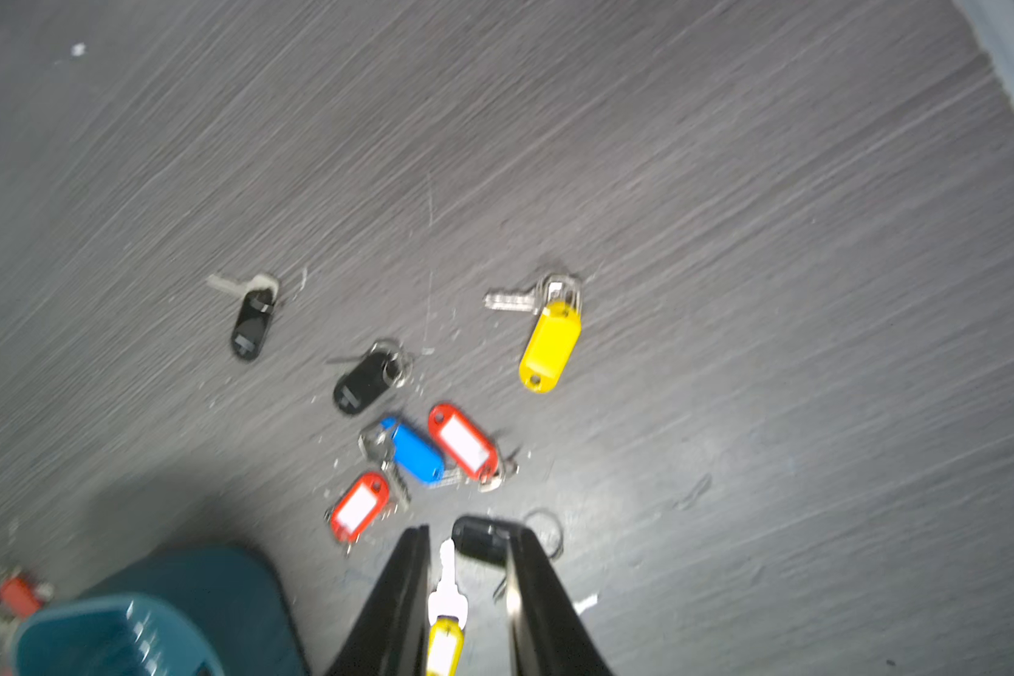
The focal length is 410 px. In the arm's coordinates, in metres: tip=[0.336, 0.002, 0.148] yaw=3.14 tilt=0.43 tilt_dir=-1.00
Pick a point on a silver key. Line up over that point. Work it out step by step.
Silver key: pixel (377, 444)
Where the gripper would land: (543, 384)
Error right in the image ≈ -0.101 m
Error up in the image ≈ -0.041 m
Image right, in the arm's axes = (cos(yaw), sin(yaw)) = (cos(3.14), sin(3.14)) = (-1.000, 0.002)
Image up, in the arm's axes = (-sin(yaw), cos(yaw)) = (-0.002, -1.000)
Move = error right * image right + error up * image up = -0.101 * (-1.000, 0.002) + (-0.041) * (-0.002, -1.000) = (0.101, 0.041) m
Target = tip + move = (0.336, 0.002) + (0.101, 0.041) = (0.437, 0.043) m
Distance to move = sqrt(0.101^2 + 0.041^2) = 0.109 m
Already lined up (within 0.02 m)? 0.109 >= 0.02, so no
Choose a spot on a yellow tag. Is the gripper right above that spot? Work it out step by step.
Yellow tag: pixel (559, 322)
Where the gripper would land: (543, 384)
Error right in the image ≈ 0.009 m
Error up in the image ≈ 0.034 m
Image right, in the arm's axes = (cos(yaw), sin(yaw)) = (cos(3.14), sin(3.14)) = (-1.000, 0.002)
Image up, in the arm's axes = (-sin(yaw), cos(yaw)) = (-0.002, -1.000)
Move = error right * image right + error up * image up = 0.009 * (-1.000, 0.002) + 0.034 * (-0.002, -1.000) = (-0.009, -0.034) m
Target = tip + move = (0.336, 0.002) + (-0.009, -0.034) = (0.327, -0.032) m
Distance to move = sqrt((-0.009)^2 + (-0.034)^2) = 0.035 m
Lined up (within 0.02 m)? 0.035 >= 0.02, so no
